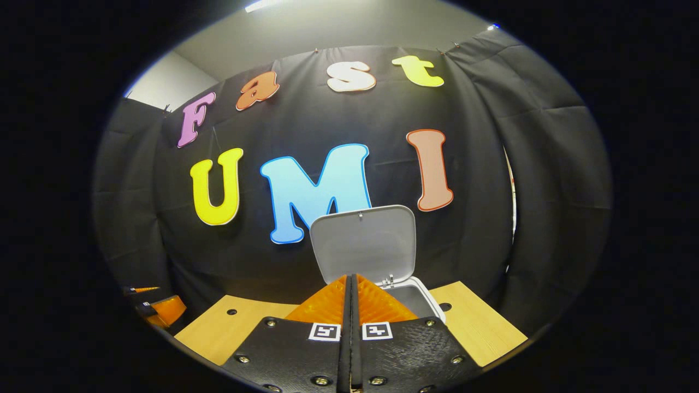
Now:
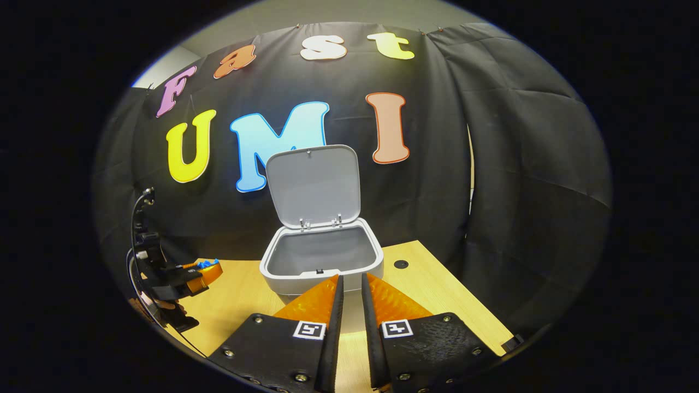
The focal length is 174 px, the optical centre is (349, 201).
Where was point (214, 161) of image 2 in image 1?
[245, 206]
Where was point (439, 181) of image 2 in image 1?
[483, 220]
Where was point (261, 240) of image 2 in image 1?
[299, 289]
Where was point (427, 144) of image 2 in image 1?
[469, 183]
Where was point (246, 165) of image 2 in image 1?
[280, 215]
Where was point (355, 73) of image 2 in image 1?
[390, 108]
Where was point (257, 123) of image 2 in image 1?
[290, 168]
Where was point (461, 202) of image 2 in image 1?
[504, 239]
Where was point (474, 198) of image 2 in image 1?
[516, 233]
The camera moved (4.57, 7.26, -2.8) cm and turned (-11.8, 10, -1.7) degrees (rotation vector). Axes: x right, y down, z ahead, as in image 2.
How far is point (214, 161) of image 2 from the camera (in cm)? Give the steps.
In image 1: (245, 206)
Lens distortion: too large to triangulate
Depth: about 47.1 cm
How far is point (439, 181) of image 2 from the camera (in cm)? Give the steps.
In image 1: (483, 220)
Lens distortion: too large to triangulate
Depth: about 63.5 cm
